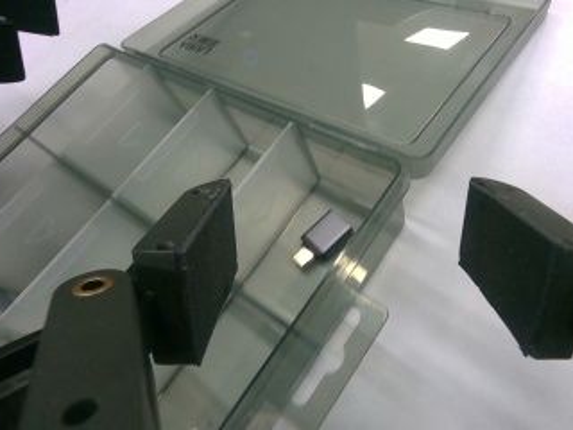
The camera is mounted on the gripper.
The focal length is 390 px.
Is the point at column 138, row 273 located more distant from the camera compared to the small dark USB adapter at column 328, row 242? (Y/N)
N
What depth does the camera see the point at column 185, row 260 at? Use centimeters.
Somewhere near 7.1 centimeters.
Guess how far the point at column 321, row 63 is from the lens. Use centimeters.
Roughly 22.4 centimeters from the viewpoint.
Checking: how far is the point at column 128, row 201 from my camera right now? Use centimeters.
Estimated at 16.7 centimeters.
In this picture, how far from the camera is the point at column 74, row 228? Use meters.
About 0.210 meters from the camera.
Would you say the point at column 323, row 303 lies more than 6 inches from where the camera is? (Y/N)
N
